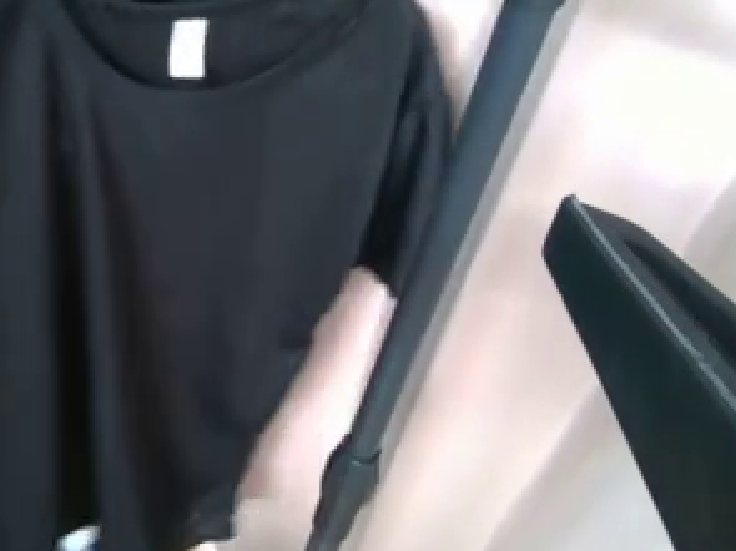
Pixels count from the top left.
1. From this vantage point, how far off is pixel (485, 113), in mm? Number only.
338
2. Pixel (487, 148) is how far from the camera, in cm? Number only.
34.8
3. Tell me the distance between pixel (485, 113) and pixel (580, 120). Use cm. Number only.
30.1
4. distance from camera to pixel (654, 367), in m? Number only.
0.130
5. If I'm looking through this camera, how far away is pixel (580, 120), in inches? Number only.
24.3
